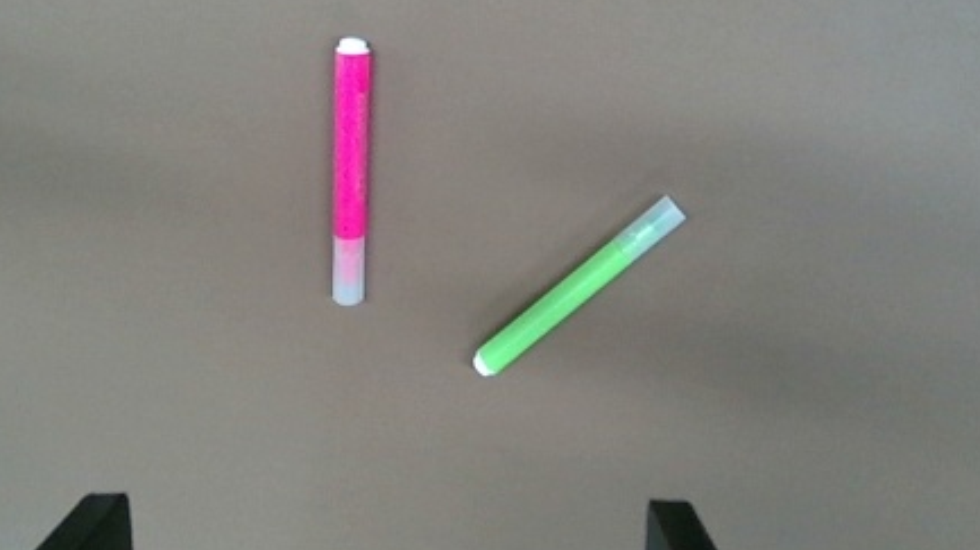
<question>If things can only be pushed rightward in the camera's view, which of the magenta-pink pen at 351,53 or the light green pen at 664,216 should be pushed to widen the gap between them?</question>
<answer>the light green pen</answer>
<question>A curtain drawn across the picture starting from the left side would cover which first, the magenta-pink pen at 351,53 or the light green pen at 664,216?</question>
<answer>the magenta-pink pen</answer>
